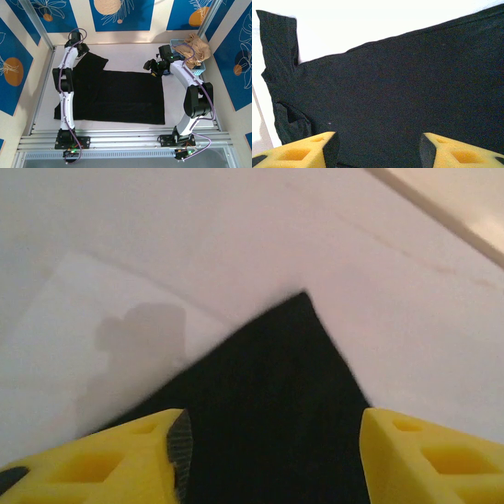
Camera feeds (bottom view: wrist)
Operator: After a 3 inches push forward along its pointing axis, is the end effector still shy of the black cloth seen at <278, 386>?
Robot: No.
